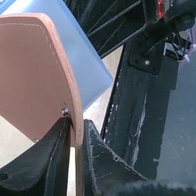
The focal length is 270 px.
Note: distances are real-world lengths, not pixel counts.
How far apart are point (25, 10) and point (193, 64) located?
1.706ft

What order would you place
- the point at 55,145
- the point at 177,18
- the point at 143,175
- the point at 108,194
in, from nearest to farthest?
the point at 108,194 < the point at 55,145 < the point at 177,18 < the point at 143,175

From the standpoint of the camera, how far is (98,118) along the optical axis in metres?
0.477

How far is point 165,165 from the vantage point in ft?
1.627

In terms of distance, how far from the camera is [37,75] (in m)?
0.125

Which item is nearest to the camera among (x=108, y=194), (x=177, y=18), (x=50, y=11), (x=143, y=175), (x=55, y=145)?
(x=108, y=194)

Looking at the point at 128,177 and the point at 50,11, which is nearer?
the point at 128,177

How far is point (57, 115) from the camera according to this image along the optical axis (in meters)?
0.144

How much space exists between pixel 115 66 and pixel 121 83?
3.6 centimetres

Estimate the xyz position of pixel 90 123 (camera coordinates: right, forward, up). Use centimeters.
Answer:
(-0.4, 13.2, -1.2)

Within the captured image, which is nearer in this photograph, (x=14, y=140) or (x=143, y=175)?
(x=14, y=140)

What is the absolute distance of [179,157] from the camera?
0.512 meters

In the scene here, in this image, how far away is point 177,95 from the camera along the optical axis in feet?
1.783

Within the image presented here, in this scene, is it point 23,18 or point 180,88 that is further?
point 180,88

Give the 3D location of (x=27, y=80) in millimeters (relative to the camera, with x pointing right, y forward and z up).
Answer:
(-35, 130, 8)

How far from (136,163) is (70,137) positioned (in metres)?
0.365

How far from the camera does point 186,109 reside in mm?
544

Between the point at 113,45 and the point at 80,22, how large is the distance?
0.037 m

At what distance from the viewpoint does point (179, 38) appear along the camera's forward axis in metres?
0.568

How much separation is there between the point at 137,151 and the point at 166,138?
69mm

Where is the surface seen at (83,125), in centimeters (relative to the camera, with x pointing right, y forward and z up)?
(-0.7, 12.4, -1.2)

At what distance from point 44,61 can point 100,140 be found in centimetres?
4.2

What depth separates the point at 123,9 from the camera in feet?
0.575
